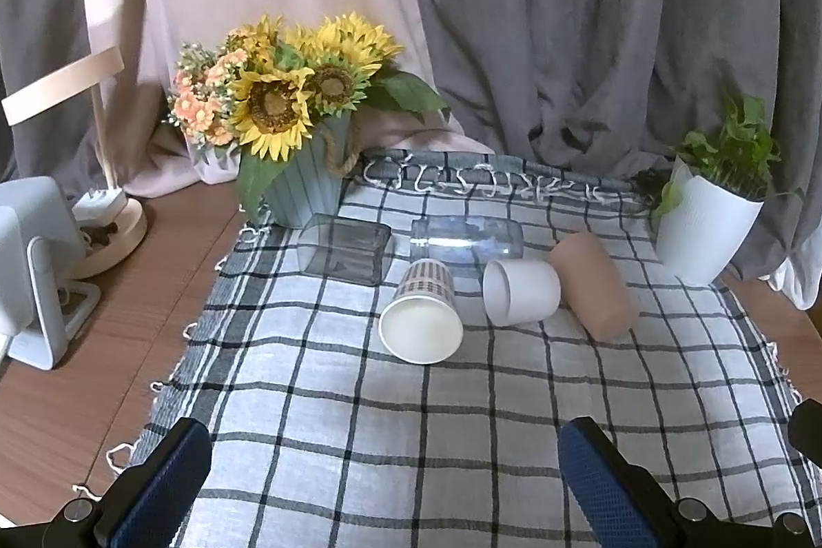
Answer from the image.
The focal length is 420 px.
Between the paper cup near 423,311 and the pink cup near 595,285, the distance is 0.19 m.
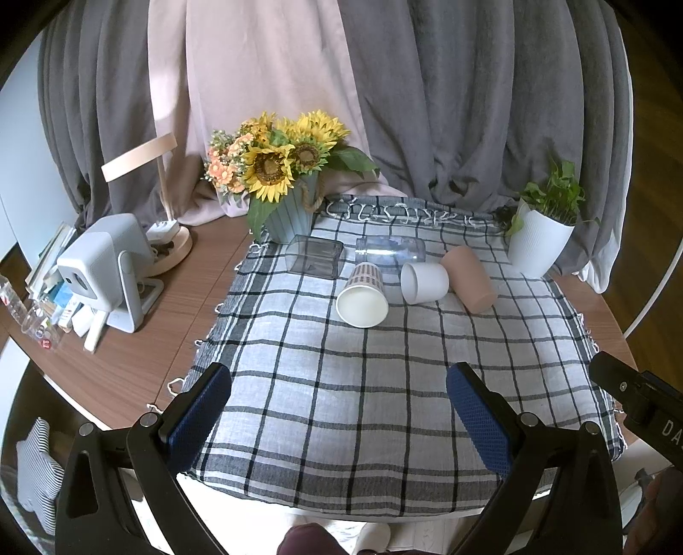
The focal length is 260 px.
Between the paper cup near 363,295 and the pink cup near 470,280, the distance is 0.19 m.
